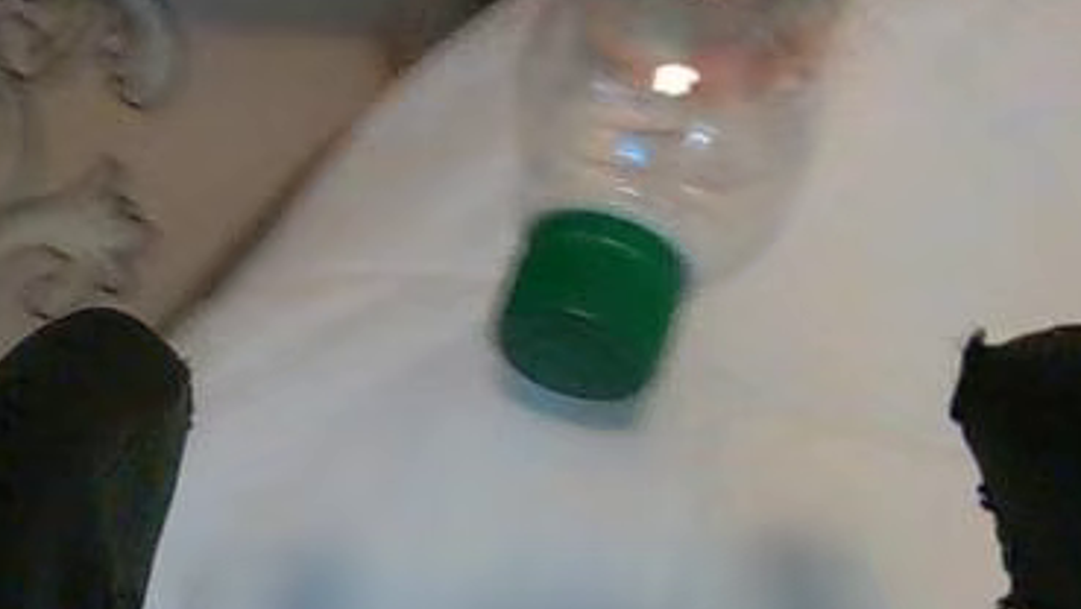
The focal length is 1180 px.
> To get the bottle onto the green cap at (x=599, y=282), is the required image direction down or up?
down
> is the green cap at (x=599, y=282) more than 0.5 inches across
yes
